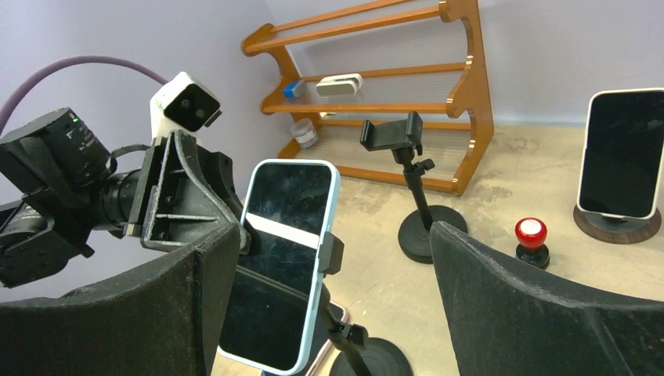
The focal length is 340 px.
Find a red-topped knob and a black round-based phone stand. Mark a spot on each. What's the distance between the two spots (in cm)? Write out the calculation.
Red-topped knob: pixel (531, 227), depth ≈ 42.1 cm
Black round-based phone stand: pixel (386, 360), depth ≈ 43.9 cm
Gap in the image plane ≈ 24.9 cm
Depth gap = 43.9 - 42.1 = 1.8 cm
Distance = √(gap in the image plane² + depth gap²) = √(24.9² + 1.8²) = 25.0 cm
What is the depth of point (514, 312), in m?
0.08
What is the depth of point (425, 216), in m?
0.53
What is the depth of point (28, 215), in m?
0.31
